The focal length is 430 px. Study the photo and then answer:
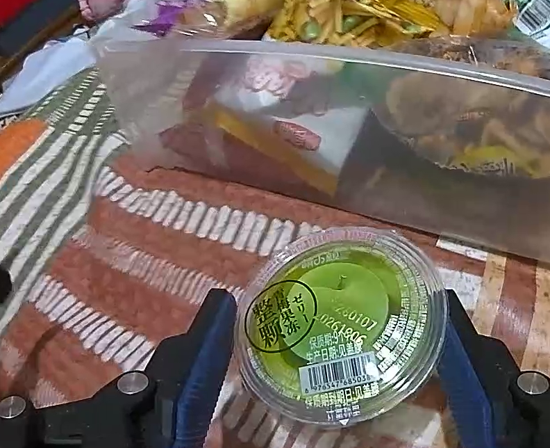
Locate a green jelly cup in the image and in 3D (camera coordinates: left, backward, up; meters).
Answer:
[340, 325], at (-0.016, -0.103, -0.025)

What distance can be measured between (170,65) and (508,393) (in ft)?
0.508

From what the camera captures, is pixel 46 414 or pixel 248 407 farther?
pixel 248 407

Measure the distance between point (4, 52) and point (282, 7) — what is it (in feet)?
3.587

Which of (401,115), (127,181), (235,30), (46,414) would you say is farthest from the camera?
(127,181)

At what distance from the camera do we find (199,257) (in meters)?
0.180

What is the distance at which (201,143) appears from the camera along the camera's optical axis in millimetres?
189

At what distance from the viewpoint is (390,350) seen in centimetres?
9.5

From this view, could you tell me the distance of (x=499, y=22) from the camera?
13.5 centimetres

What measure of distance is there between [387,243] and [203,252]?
8.9 centimetres

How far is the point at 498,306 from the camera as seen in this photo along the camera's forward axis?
0.128 metres

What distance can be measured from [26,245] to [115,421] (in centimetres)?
19.4

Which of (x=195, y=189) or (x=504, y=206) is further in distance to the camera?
(x=195, y=189)

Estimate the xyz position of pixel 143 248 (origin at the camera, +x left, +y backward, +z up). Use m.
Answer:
(0.061, -0.191, -0.011)

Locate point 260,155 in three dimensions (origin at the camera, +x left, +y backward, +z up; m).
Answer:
(0.006, -0.175, 0.028)

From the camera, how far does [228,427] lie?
13.1 centimetres

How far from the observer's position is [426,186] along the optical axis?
13.9cm

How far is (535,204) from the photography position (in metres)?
0.119
